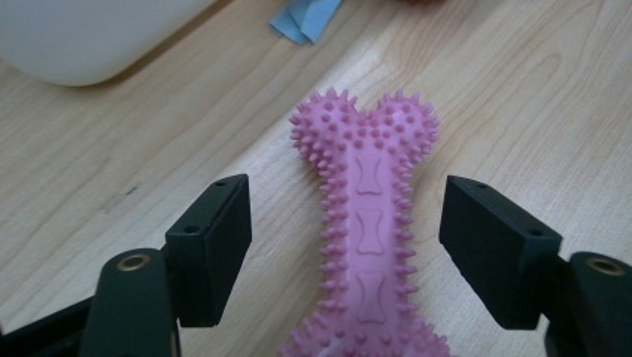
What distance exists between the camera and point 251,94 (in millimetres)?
160

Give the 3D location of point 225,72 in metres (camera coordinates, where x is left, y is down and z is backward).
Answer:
(0.046, -0.054, -0.164)

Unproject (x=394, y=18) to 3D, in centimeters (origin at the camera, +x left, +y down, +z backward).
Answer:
(-4.2, -8.6, -17.3)

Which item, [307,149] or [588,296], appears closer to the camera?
[588,296]

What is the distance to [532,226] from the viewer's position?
6.9 cm

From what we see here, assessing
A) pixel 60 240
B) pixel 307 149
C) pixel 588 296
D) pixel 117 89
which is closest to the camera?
pixel 588 296

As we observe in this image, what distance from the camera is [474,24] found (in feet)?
0.56

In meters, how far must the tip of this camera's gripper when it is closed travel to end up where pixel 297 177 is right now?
0.04

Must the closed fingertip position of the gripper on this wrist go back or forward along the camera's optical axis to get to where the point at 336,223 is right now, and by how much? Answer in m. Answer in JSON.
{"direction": "back", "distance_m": 0.022}

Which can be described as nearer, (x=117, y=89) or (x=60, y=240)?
(x=60, y=240)

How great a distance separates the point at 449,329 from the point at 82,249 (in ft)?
0.50

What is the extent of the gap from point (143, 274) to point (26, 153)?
0.455 feet

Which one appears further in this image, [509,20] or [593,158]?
[509,20]

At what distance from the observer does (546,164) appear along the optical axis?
0.473ft

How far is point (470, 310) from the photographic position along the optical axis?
0.12m

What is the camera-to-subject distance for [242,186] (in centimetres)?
9.4

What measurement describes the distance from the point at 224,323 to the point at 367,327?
0.231 ft

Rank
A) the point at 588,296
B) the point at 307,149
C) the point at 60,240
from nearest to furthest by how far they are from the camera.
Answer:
the point at 588,296, the point at 307,149, the point at 60,240

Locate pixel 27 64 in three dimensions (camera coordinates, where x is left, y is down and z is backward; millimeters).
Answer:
(122, -48, -136)

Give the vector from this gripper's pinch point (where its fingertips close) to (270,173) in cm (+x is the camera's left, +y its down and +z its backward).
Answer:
(3.0, -1.0, -3.2)

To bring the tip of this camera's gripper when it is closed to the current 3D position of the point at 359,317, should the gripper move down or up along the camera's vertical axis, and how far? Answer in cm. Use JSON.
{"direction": "down", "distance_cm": 2.7}

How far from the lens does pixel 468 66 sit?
0.533 ft

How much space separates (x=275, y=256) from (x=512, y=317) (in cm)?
8.7

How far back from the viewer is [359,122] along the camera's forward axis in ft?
0.38

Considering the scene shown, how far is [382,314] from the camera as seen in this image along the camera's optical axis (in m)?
0.08

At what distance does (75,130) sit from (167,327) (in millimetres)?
147

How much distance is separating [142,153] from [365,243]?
117 mm
